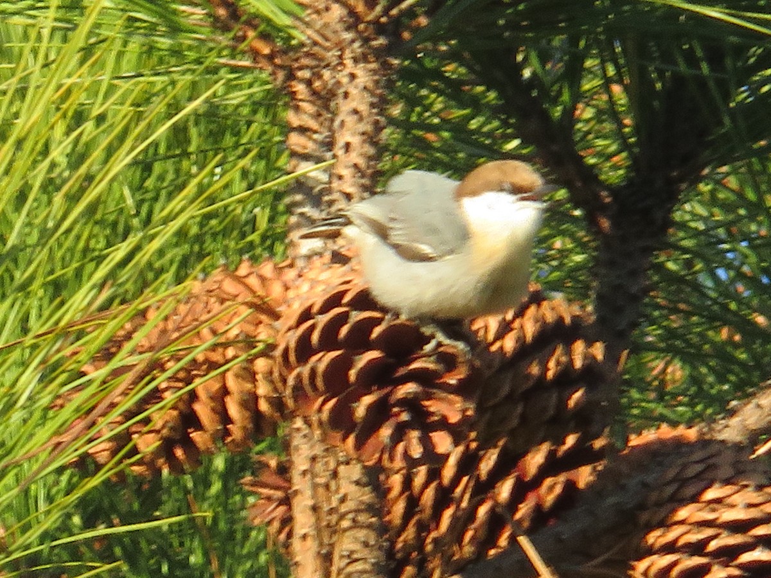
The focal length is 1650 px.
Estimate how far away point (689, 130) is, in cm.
60.4
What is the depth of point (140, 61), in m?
0.628
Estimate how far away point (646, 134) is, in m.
0.602
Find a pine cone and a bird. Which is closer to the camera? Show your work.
Pine cone: pixel (213, 397), depth: about 52.9 cm
Bird: pixel (450, 240), depth: about 67.7 cm
Comparison: 52.9 < 67.7
Answer: pine cone
